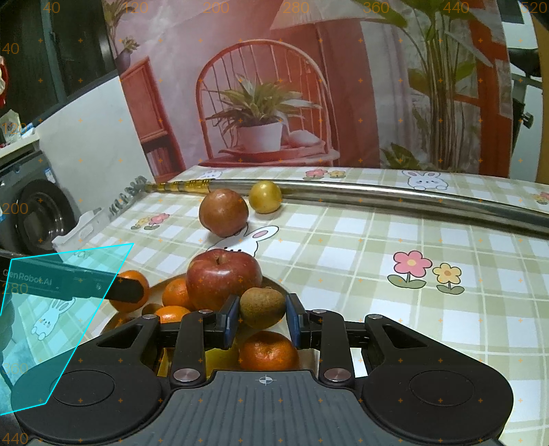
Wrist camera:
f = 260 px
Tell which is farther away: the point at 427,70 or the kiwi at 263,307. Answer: The point at 427,70.
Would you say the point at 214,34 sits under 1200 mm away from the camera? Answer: Yes.
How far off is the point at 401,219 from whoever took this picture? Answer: About 284 mm.
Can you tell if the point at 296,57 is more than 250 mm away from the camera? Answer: Yes.
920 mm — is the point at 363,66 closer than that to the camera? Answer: Yes.
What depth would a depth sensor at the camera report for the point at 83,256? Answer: About 405 mm.
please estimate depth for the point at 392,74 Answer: About 451 mm.
